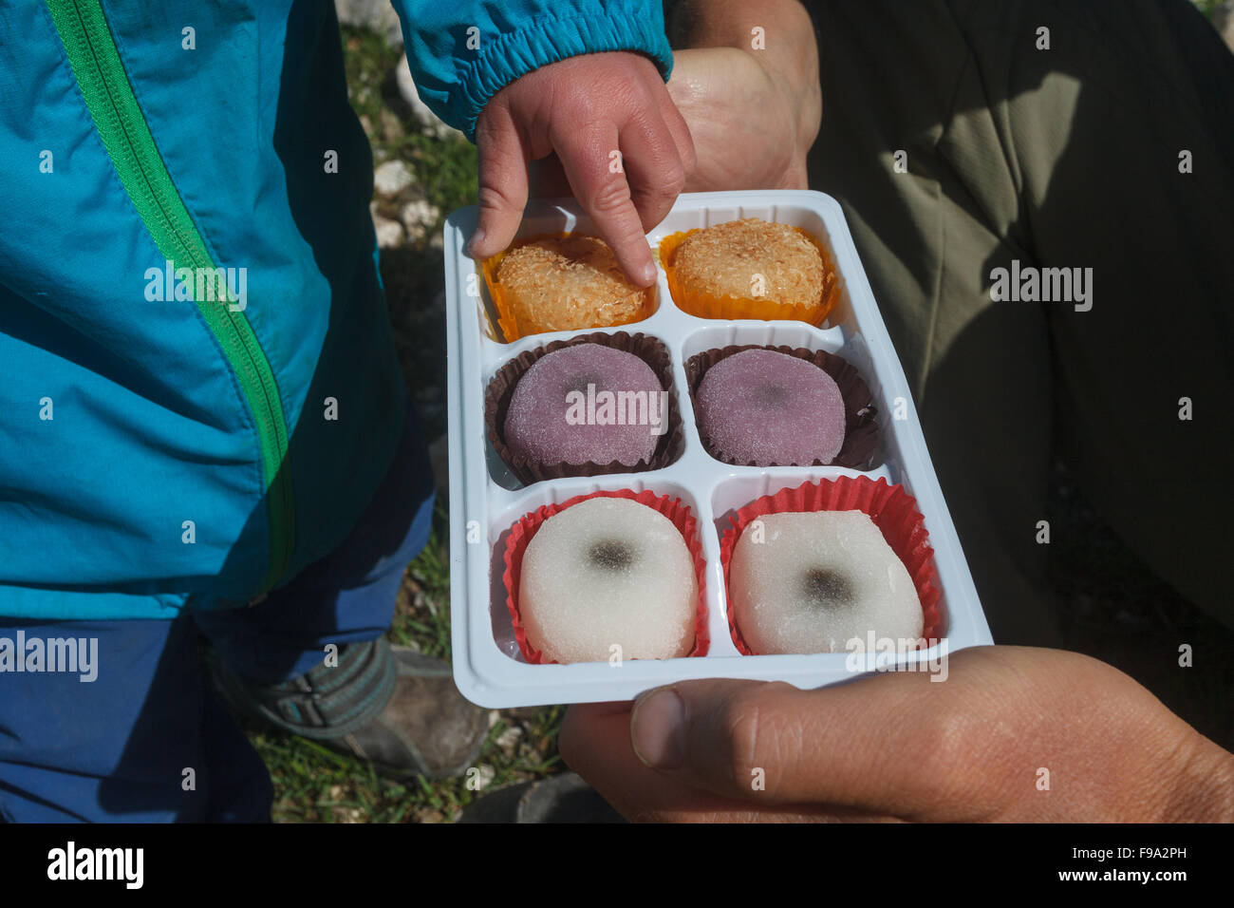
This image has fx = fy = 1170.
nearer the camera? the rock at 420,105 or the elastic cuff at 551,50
The elastic cuff, I think.
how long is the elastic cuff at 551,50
I'd say 66 mm.
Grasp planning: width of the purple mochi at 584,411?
Probably around 54 mm.
